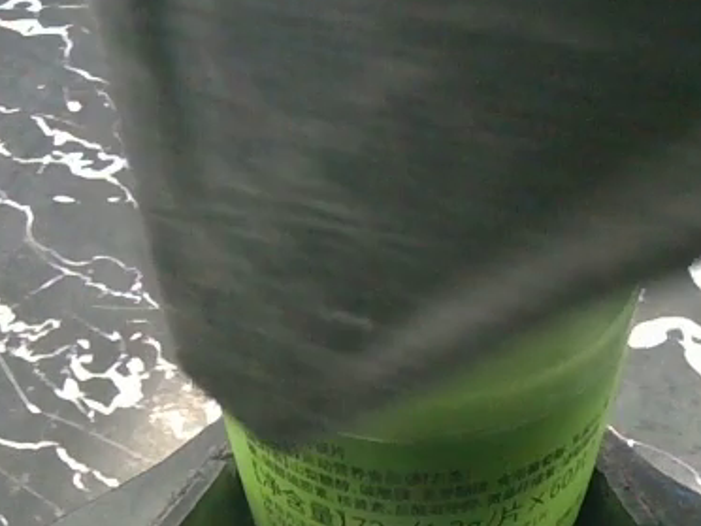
pixel <656, 312> range from camera ... 39 centimetres
pixel <140, 310> range from camera ... 43 centimetres
pixel <242, 462> observed depth ... 10 centimetres
camera range to pixel <596, 436> ... 10 centimetres
point-to-point distance pixel <656, 312>–pixel <8, 391> ... 32 centimetres
